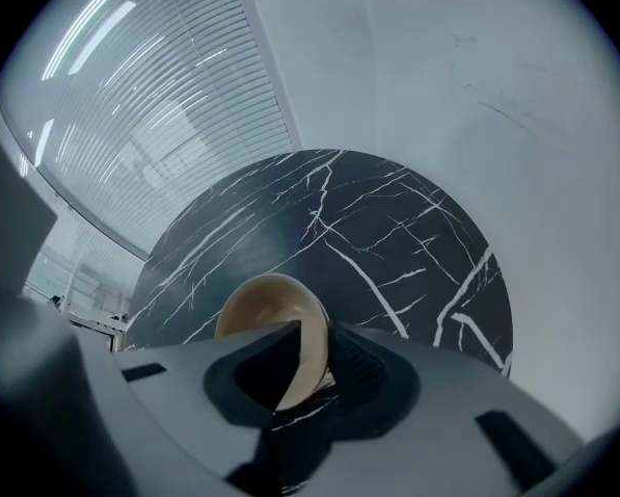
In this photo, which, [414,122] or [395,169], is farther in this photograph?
[414,122]

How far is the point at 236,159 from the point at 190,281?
0.449 meters

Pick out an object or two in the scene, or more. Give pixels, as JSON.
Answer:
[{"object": "tan glossy round bowl", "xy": [265, 303]}]

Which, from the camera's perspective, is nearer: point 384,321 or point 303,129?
point 384,321

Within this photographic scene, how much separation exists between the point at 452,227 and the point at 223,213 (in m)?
0.453

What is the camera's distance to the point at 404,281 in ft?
0.562

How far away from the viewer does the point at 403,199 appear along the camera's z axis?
234 mm

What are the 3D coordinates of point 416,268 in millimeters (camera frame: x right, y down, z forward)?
(135, 26, 174)

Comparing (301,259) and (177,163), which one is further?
(177,163)

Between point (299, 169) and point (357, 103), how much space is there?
306 mm

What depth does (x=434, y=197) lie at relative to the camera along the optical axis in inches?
8.64

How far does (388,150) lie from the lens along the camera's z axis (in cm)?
46.0

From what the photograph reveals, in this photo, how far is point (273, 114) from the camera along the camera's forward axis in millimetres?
391

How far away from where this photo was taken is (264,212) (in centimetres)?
30.3

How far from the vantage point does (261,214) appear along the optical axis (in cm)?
30.2

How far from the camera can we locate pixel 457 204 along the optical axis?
201 millimetres

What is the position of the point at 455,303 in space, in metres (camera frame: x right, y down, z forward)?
(0.170, 0.066, 0.139)

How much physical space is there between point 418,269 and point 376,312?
0.076 meters
